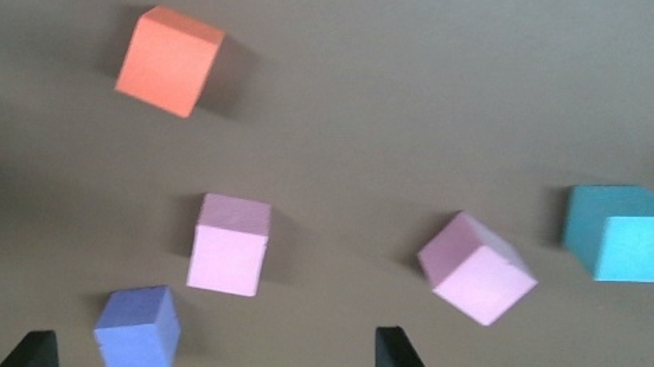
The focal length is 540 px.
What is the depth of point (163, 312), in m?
0.517
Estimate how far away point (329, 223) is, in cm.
50.6
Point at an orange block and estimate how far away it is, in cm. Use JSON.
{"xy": [170, 60], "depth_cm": 40.0}
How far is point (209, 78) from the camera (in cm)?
46.4
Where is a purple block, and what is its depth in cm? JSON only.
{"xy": [141, 332], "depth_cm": 48.8}
